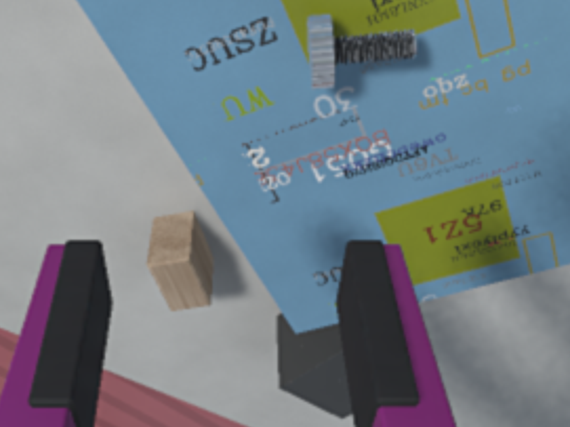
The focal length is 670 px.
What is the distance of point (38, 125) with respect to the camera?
0.246m

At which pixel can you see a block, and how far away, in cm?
(181,261), 26.0 cm

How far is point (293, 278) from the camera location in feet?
0.853

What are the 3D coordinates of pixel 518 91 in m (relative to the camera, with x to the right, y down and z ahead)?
(0.069, -0.036, 0.205)

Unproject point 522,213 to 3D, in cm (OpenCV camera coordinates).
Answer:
(8.2, 0.0, 24.0)

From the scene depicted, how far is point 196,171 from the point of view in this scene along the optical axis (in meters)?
0.221

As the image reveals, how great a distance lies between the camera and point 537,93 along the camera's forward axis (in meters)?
0.206

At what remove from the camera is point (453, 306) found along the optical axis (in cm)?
33.0

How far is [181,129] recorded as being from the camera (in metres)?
0.209

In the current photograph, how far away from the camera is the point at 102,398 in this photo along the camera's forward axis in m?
0.381

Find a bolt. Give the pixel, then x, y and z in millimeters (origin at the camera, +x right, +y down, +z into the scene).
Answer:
(352, 49), at (17, -43, 179)

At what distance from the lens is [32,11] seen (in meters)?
0.215
